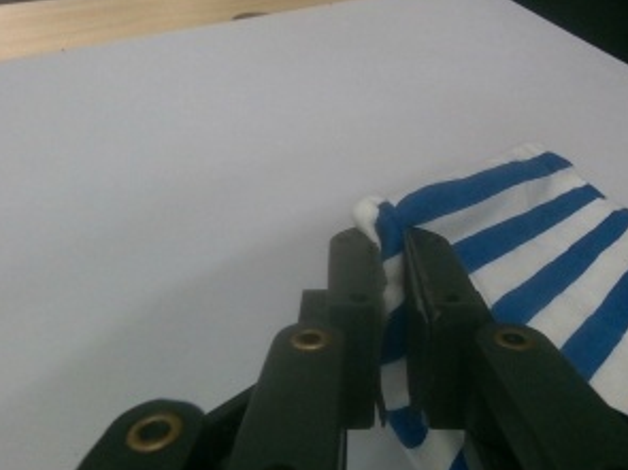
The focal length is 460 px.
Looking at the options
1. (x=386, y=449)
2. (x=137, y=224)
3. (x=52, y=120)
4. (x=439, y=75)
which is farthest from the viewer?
(x=439, y=75)

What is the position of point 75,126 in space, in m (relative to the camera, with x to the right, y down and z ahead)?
(-0.110, -0.050, 0.220)

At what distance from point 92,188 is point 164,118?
0.056 meters

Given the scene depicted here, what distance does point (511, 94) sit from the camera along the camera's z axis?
1.001ft

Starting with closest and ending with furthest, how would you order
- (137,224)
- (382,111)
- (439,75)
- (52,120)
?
(137,224) < (52,120) < (382,111) < (439,75)

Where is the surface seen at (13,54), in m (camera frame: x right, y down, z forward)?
(-0.178, -0.107, 0.284)

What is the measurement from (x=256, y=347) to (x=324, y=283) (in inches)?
1.47

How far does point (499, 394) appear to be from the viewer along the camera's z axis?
0.060 meters

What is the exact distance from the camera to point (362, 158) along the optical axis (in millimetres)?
235

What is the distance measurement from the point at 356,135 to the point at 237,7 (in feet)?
0.647

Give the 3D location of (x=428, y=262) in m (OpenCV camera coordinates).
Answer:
(0.022, 0.005, 0.088)

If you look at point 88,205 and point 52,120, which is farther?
point 52,120

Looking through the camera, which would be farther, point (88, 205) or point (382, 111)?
point (382, 111)

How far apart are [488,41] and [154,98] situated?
10.25 inches

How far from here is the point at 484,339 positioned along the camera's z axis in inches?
2.70

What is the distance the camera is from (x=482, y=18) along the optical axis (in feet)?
1.266

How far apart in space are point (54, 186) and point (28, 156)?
0.022 m

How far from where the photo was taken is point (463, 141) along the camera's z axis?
0.851ft

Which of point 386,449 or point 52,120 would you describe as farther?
point 52,120

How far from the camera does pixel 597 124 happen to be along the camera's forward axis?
29.9cm

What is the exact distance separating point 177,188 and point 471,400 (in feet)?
0.535

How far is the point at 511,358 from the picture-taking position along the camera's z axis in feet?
0.210

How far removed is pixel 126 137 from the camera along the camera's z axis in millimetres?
220
